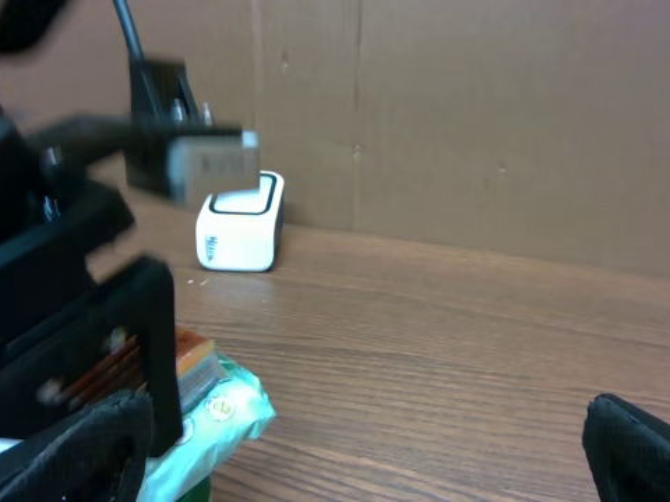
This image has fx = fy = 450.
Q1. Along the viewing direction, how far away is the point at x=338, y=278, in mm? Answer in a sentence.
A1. The camera sees the point at x=338, y=278 at a depth of 535 mm.

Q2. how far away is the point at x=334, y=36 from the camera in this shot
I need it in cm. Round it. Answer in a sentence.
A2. From the viewpoint of this photo, the point at x=334, y=36 is 56 cm away.

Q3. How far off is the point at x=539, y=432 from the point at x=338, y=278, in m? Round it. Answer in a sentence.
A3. In the real scene, the point at x=338, y=278 and the point at x=539, y=432 are separated by 0.28 m, point to point.

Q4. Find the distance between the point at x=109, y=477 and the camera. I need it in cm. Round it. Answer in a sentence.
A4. From the lens, the point at x=109, y=477 is about 9 cm away.

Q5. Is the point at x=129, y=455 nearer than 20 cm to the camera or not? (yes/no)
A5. Yes.

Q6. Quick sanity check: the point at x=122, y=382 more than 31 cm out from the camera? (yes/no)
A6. No.

